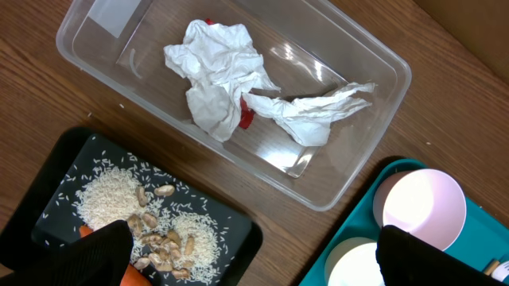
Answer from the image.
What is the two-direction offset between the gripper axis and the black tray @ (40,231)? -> Left by 27.8 centimetres / down by 17.6 centimetres.
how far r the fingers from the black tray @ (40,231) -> About 37.3 centimetres.
